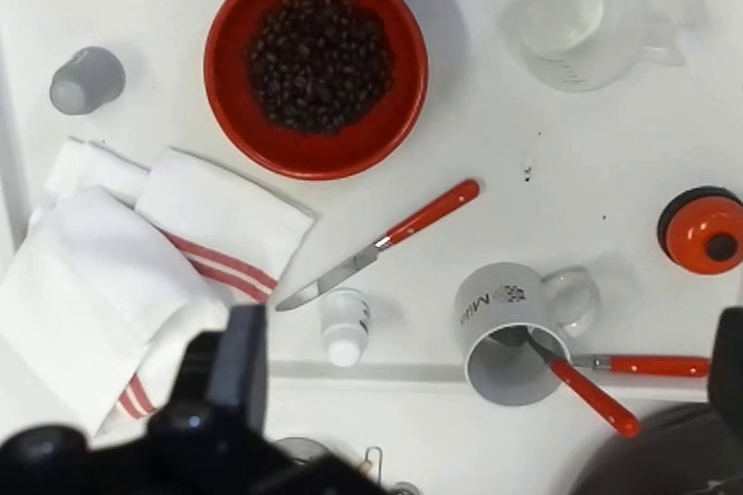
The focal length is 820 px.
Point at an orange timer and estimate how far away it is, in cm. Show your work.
Location: (708, 232)
Endpoints: (674, 198), (739, 264)
Apparent span = √((739 - 674)² + (264 - 198)²) = 93 px
Real span ≈ 7.2 cm
Distance from the camera = focal length × real span / apparent span = 820 × 7.2 / 93 = 63.5 cm
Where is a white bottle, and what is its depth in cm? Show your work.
Location: (345, 327)
Endpoints: (344, 288), (344, 367)
Apparent span = 367 - 288 = 79 px
Real span ≈ 7.0 cm
Distance from the camera = focal length × real span / apparent span = 820 × 7.0 / 79 = 72.7 cm
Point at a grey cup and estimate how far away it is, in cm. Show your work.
Location: (87, 82)
Endpoints: (72, 57), (99, 106)
Apparent span = √((99 - 72)² + (106 - 57)²) = 56 px
Real span ≈ 4.5 cm
Distance from the camera = focal length × real span / apparent span = 820 × 4.5 / 56 = 65.9 cm
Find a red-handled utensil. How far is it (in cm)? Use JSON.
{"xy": [598, 398], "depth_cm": 64.4}
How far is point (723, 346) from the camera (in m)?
0.158
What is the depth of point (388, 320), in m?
0.745
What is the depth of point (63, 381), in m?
0.737
